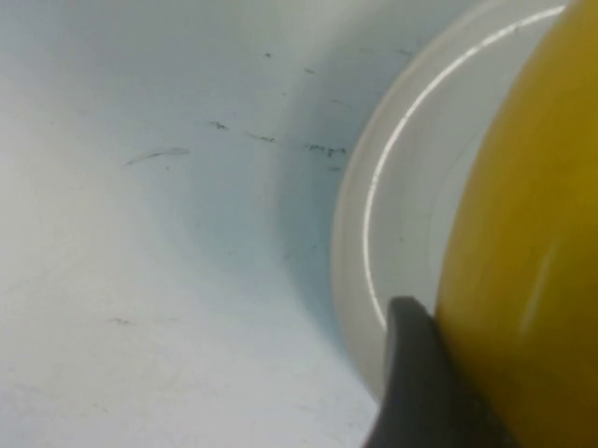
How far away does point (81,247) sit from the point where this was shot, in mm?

About 212 mm.

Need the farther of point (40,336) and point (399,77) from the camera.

Point (40,336).

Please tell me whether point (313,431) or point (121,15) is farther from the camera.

Point (313,431).

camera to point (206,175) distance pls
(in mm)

About 202 mm.

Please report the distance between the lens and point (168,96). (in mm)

About 195 mm.

